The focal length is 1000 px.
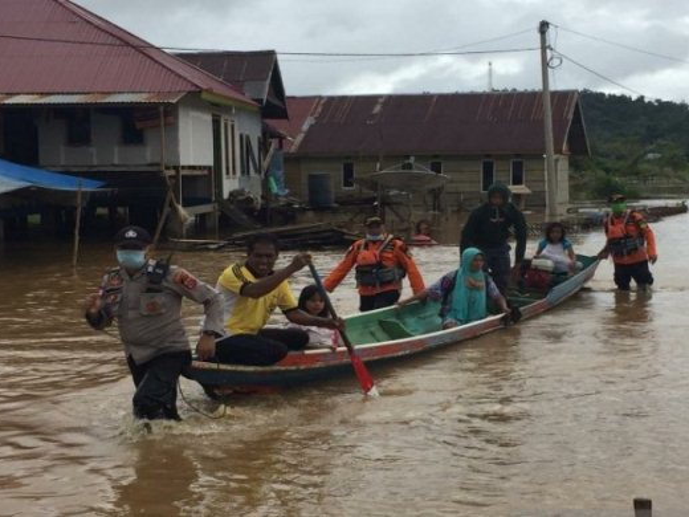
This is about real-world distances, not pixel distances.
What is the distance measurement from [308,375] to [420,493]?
249cm

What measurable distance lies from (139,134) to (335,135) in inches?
671

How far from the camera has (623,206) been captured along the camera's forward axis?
13.5 m

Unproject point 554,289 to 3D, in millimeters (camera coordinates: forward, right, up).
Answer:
(12308, 2596, -385)

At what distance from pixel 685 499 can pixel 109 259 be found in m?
16.0

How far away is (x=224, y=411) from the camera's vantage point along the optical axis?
730 centimetres

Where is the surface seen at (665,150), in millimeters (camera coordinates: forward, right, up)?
(70827, 22924, 7706)

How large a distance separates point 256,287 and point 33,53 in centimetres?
1920

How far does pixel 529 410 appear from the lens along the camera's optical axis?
299 inches

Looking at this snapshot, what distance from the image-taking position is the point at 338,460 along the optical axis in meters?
6.36

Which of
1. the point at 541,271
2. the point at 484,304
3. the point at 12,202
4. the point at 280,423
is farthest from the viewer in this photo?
the point at 12,202

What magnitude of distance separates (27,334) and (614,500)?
775 centimetres

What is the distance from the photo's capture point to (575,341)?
10553 mm

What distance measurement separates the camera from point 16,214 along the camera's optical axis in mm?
22730

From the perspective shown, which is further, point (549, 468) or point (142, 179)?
point (142, 179)

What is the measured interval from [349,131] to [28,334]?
1177 inches

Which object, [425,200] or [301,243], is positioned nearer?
[301,243]

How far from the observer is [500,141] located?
1504 inches

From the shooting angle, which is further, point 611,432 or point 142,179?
point 142,179

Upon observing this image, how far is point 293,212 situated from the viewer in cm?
2911

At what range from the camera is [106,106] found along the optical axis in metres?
22.6

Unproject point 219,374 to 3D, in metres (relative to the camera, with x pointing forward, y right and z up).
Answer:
(7.23, -0.90, -0.83)

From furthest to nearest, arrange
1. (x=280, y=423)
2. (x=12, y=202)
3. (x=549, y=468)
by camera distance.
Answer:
1. (x=12, y=202)
2. (x=280, y=423)
3. (x=549, y=468)
